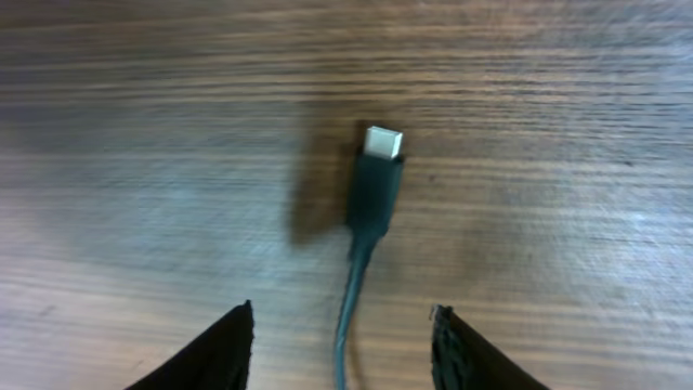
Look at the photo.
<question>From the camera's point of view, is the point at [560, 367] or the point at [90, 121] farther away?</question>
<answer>The point at [560, 367].</answer>
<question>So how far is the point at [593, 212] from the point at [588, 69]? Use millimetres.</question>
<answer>37 mm.</answer>
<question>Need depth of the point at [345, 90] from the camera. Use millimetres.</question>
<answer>82 mm.</answer>
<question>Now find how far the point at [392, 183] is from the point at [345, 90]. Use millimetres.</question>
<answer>26 mm.</answer>
